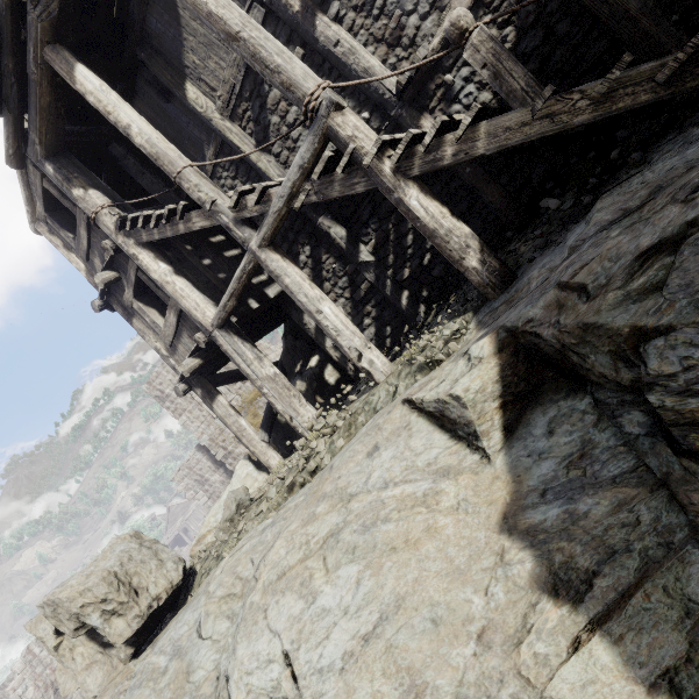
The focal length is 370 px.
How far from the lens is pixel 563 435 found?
2.98m

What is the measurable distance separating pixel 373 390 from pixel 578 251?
11.7 feet

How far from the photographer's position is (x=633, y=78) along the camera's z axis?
3.11 meters

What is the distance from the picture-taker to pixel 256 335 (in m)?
10.8

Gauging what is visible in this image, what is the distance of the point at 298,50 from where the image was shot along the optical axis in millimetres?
6291

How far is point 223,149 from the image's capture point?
803cm

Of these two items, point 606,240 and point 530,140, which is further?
point 530,140

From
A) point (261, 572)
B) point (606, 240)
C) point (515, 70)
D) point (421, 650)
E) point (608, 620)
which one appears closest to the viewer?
point (608, 620)

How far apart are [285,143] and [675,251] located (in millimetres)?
6944

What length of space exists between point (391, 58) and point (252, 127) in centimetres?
311

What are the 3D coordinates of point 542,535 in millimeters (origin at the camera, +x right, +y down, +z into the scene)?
(1352, 1299, 2612)

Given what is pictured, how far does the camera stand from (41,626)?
7389 millimetres

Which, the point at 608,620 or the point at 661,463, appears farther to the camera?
the point at 661,463

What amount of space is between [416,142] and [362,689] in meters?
5.27

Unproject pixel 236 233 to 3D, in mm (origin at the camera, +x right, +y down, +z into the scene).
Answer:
(-1814, -1880, 5982)

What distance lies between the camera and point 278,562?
4.10m

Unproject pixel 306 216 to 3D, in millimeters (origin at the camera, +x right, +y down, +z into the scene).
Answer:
(-908, -2810, 7808)

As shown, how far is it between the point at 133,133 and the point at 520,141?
591cm

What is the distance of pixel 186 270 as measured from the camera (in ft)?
25.8

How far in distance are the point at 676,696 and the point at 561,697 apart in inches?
21.0

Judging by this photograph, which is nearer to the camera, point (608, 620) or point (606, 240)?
point (608, 620)

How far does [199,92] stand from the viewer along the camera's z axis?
760 centimetres

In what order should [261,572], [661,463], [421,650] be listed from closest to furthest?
[661,463] < [421,650] < [261,572]
